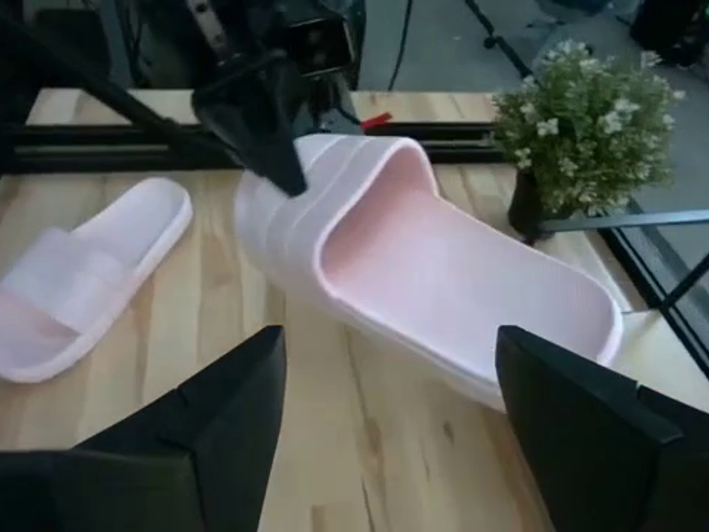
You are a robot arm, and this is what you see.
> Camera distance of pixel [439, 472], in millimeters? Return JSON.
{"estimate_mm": 399}
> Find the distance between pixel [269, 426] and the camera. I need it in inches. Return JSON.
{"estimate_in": 3.6}
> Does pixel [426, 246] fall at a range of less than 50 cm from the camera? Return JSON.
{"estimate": true}
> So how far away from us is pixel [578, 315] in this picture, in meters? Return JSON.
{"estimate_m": 0.226}
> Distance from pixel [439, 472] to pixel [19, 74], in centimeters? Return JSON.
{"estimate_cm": 66.2}
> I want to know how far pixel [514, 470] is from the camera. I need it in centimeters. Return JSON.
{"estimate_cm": 40.7}
